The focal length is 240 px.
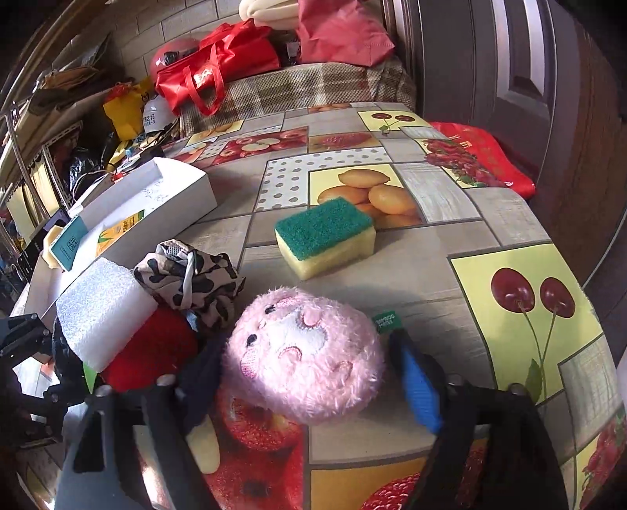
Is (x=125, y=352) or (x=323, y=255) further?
(x=323, y=255)

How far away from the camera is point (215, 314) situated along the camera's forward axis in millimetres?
135

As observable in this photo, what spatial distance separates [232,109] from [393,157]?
588mm

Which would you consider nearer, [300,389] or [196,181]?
[300,389]

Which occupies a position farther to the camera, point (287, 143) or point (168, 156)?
point (168, 156)

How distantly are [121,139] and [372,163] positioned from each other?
1.072m

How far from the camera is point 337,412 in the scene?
0.075m

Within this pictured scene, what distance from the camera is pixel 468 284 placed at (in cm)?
13.7

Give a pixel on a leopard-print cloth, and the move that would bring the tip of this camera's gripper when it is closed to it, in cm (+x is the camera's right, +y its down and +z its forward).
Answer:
[192, 283], offset (-6.4, -2.7, -1.1)

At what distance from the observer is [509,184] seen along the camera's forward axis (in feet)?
1.198

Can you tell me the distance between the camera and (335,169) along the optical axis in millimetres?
265

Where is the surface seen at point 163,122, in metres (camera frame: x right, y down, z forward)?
(-0.556, -0.544, 0.672)

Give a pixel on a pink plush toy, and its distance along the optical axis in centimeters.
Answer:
(302, 341), 8.6 centimeters

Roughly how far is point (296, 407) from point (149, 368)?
7.5 cm

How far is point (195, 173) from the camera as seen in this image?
235mm

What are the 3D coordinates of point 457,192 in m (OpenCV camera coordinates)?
(0.146, -0.073, 0.200)

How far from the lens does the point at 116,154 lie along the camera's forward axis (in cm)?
68.9

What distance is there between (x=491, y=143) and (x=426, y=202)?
51.3cm

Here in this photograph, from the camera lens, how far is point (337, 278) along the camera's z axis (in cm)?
16.1
